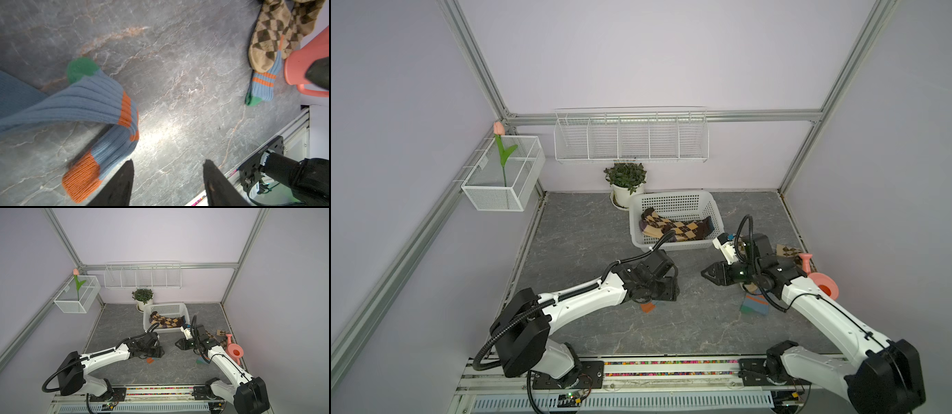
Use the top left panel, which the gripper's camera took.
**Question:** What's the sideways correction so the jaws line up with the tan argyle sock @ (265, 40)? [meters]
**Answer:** 0.225 right

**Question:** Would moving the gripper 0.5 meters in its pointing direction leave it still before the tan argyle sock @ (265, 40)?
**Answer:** No.

